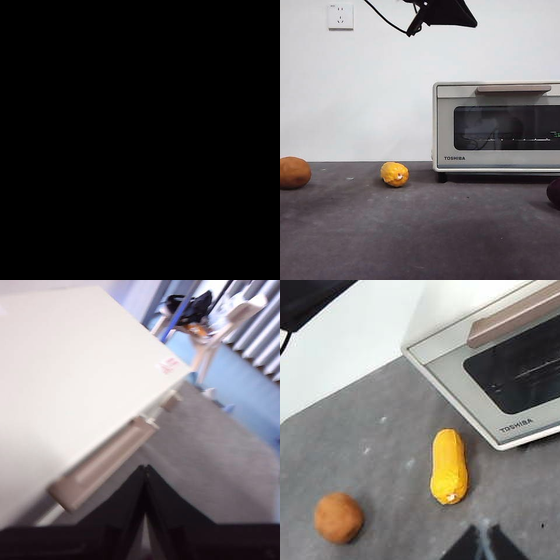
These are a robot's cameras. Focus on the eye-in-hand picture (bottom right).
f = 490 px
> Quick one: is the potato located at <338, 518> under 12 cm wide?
Yep.
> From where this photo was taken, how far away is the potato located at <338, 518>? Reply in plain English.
The potato located at <338, 518> sits about 65.5 cm away.
